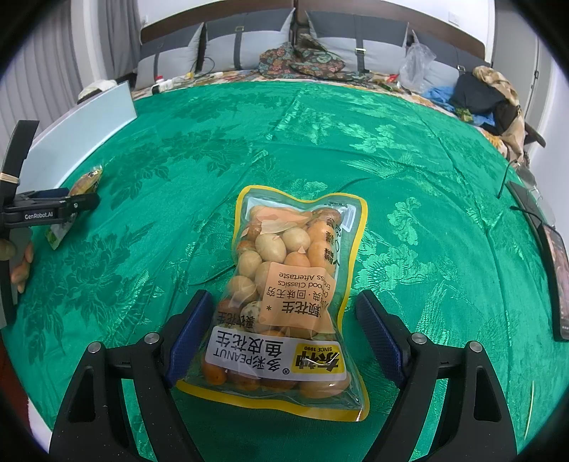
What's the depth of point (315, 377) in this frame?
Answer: 7.6 cm.
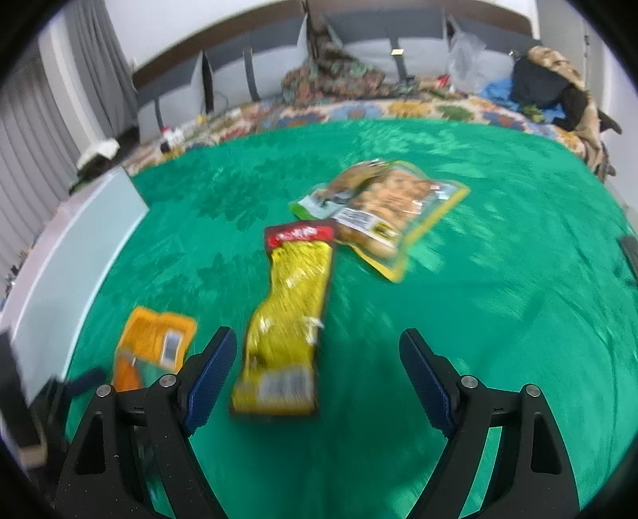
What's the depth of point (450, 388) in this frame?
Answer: 6.5 cm.
